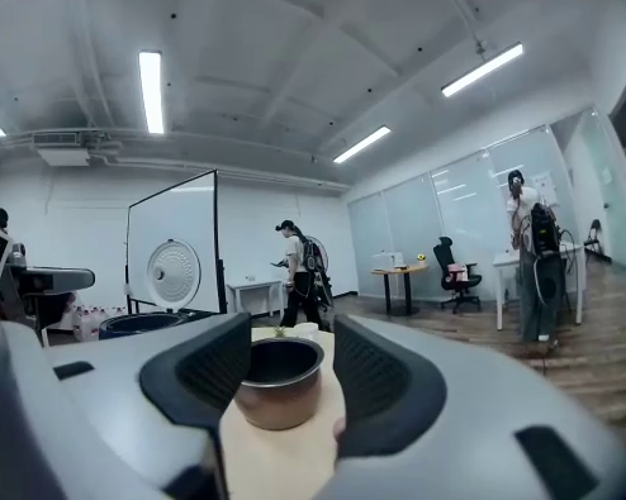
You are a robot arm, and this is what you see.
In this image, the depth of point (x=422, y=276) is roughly 3444 mm.
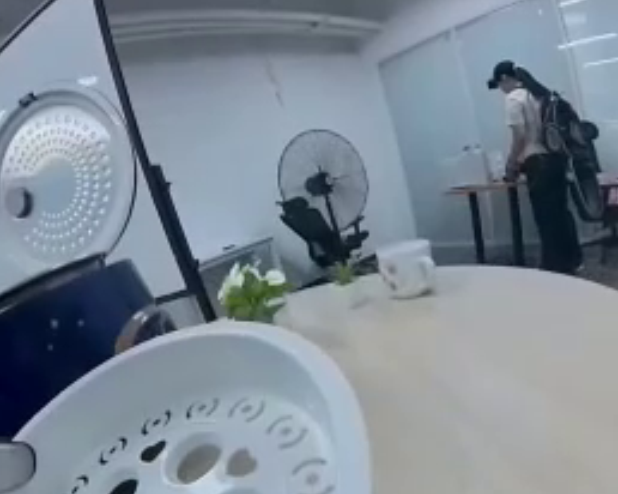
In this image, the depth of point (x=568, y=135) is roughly 2044 mm.
